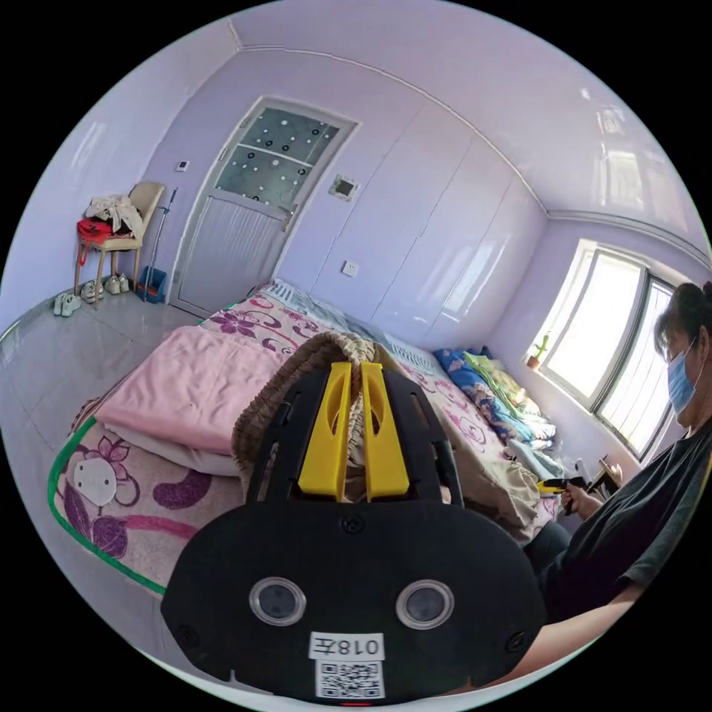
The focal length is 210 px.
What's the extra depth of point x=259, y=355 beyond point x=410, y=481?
Approx. 15.8 in.
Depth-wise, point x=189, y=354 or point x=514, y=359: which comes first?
Point x=189, y=354.
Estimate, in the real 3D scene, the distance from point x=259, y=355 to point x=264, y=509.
Approx. 18.4 in.
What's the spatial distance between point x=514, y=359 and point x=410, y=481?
Approx. 84.7 in.
